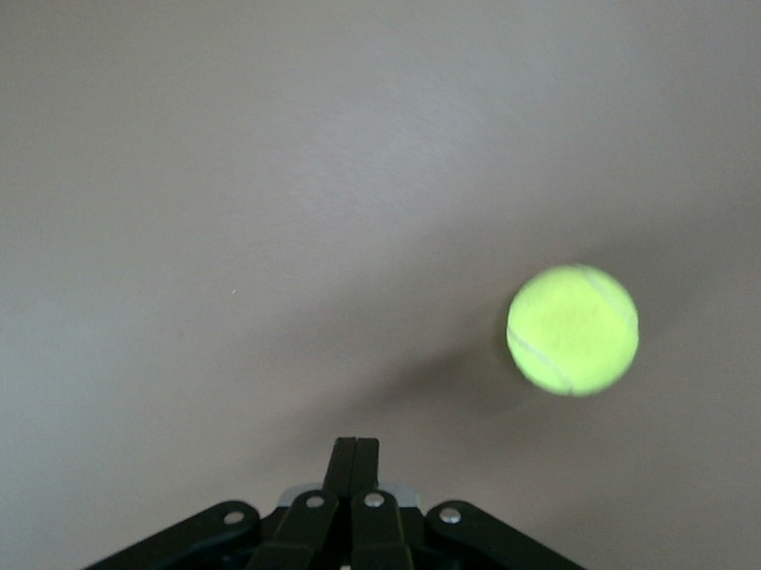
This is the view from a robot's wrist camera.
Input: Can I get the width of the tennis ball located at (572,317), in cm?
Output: 6.0cm
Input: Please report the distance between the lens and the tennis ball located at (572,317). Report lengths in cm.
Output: 21.5cm
